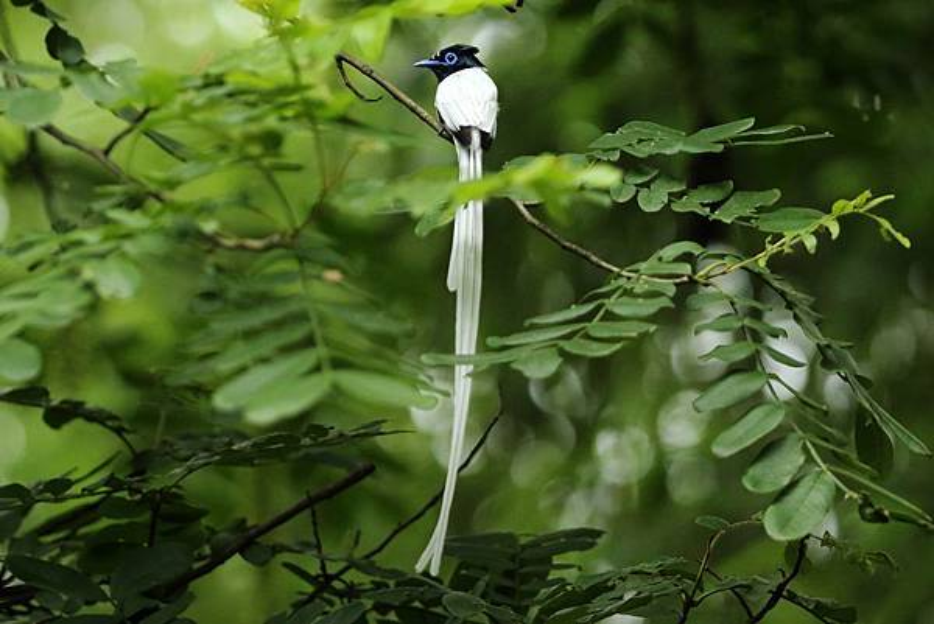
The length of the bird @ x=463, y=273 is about 39 centimetres.
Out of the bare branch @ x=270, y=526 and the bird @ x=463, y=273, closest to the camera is the bird.
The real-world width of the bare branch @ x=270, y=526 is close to 1 centimetre.
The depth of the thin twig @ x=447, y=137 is 144 centimetres.
